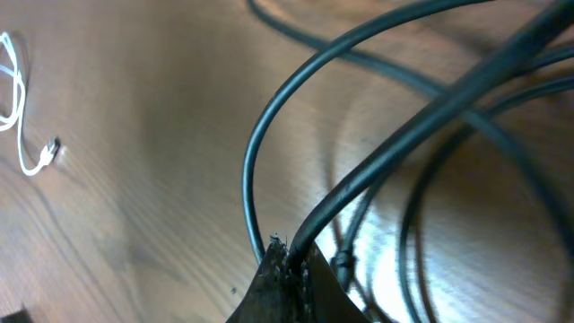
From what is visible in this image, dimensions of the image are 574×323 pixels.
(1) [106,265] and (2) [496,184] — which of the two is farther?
(1) [106,265]

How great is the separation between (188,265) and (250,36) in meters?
0.15

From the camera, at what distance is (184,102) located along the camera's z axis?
0.650 ft

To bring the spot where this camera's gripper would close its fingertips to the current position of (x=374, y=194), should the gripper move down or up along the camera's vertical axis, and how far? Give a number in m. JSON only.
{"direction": "up", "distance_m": 0.019}

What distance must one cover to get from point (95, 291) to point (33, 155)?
0.18 meters

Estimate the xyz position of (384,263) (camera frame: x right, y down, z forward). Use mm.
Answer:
(46, 47, 132)

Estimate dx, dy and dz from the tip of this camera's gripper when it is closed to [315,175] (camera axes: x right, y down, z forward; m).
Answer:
(0.016, -0.027, 0.054)

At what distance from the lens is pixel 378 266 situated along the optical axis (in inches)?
5.25

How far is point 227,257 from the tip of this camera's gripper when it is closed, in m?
0.10

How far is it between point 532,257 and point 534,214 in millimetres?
16

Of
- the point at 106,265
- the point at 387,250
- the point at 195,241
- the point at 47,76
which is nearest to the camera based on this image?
the point at 387,250

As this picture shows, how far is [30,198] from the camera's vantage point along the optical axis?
33.2 cm

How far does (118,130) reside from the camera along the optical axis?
239 millimetres

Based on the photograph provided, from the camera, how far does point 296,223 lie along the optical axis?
155 millimetres

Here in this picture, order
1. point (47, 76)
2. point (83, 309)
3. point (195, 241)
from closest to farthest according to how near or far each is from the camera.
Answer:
point (195, 241), point (83, 309), point (47, 76)

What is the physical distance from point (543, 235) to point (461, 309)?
0.04 m

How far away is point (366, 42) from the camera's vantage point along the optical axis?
13.5 cm

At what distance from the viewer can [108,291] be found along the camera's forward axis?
0.824 ft

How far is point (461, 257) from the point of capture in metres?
0.12

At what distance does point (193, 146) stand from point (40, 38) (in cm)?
26.6

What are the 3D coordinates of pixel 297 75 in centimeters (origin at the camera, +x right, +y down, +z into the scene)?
(0.7, -4.4, 15.1)

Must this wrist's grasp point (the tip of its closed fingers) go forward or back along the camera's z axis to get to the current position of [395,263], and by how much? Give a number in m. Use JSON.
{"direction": "forward", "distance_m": 0.035}

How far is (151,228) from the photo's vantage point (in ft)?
0.72

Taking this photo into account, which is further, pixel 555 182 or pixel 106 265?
pixel 106 265

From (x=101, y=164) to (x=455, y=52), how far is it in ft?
0.89

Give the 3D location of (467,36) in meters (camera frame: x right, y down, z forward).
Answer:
(0.073, -0.049, 0.115)

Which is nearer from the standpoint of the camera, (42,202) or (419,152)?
(419,152)
